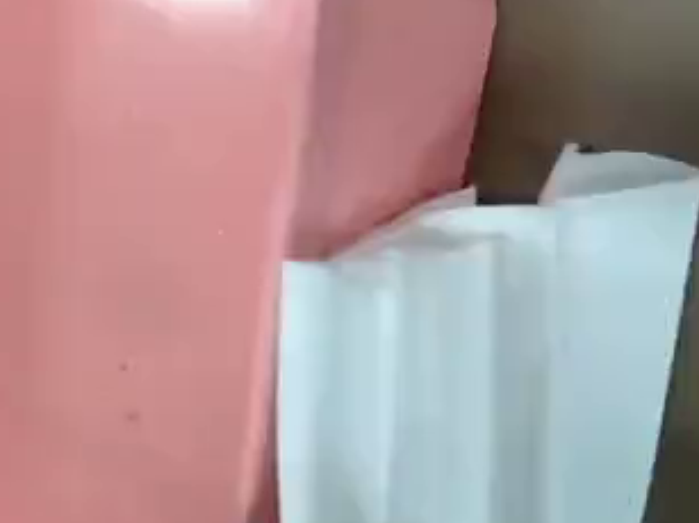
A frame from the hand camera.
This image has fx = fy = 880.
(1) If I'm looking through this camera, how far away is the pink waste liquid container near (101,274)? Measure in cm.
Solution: 31.9 centimeters
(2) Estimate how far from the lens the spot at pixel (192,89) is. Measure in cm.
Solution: 28.2 centimeters
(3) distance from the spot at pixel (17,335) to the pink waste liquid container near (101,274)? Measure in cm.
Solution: 5.7 centimeters
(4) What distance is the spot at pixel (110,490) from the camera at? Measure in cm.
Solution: 34.0 centimeters
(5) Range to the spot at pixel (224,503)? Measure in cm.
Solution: 31.0 centimeters
